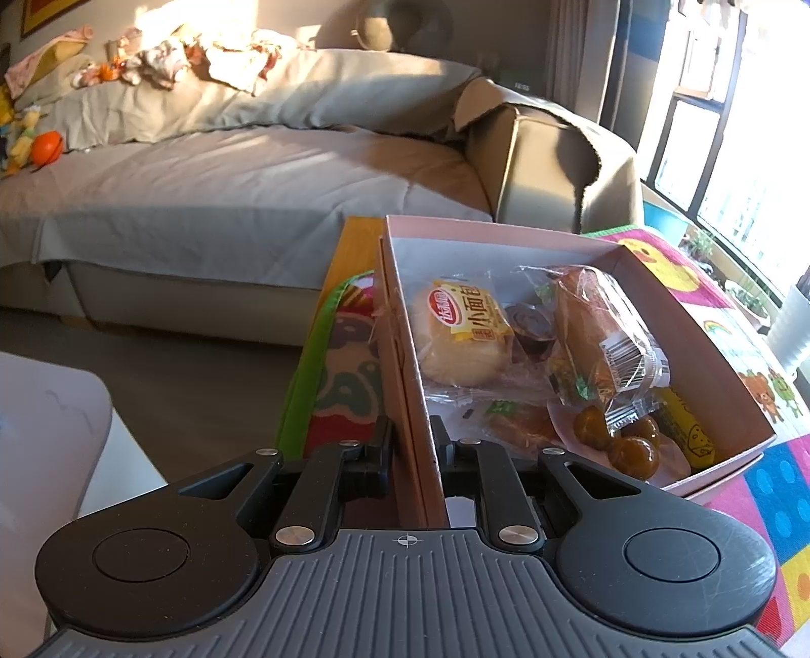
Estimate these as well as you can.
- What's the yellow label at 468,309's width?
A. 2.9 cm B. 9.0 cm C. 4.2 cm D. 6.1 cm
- C
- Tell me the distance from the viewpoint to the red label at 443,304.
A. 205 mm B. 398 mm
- A
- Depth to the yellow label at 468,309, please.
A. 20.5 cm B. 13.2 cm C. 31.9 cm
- A
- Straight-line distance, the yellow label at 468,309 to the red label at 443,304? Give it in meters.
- 0.014 m
